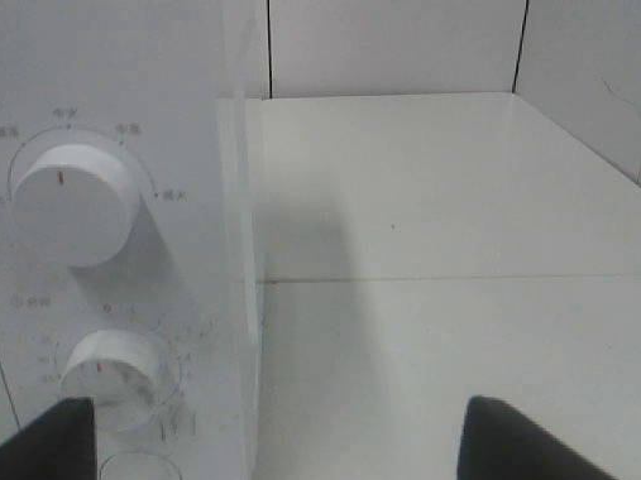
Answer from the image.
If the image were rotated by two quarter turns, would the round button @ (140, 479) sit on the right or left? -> Right
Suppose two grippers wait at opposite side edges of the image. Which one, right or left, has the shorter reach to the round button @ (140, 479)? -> Left
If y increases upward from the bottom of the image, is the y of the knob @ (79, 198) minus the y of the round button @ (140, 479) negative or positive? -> Positive
